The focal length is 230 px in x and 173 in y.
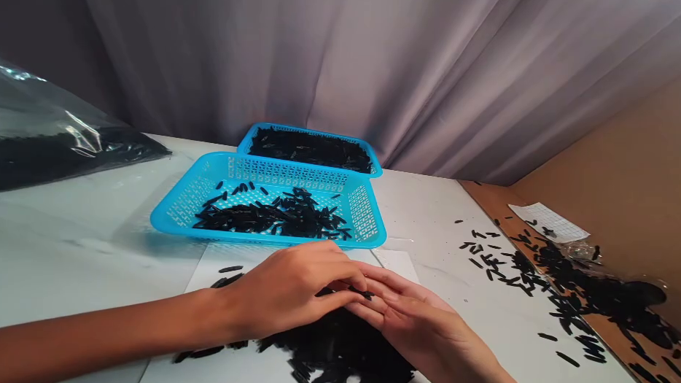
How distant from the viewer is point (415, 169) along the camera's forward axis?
24.20 inches

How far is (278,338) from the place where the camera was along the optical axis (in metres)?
0.219

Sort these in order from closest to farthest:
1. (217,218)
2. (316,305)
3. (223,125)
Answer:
1. (316,305)
2. (217,218)
3. (223,125)

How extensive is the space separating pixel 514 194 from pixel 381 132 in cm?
44.5

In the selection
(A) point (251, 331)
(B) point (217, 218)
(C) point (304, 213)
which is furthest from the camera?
(C) point (304, 213)

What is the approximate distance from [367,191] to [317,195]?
0.324ft

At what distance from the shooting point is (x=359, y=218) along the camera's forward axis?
1.214ft

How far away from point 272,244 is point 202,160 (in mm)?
198

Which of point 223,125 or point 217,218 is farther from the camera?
point 223,125

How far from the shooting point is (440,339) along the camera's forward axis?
0.593ft

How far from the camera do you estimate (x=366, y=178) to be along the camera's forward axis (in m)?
0.424

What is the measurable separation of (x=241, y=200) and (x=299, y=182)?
10.9 centimetres

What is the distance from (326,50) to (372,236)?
422 mm

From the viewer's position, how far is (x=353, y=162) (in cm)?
46.5

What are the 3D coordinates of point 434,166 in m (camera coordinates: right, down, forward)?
(0.245, -0.088, 0.609)

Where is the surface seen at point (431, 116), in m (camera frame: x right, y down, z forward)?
(0.190, -0.211, 0.489)

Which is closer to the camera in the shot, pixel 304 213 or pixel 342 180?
pixel 304 213

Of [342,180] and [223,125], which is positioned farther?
[223,125]

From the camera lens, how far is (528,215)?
1.882 ft

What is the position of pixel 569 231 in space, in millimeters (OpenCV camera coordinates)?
(508, 119, 530)

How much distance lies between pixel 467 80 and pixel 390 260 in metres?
0.444

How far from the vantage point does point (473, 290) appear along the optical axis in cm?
34.7

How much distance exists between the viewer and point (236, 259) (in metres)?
0.280
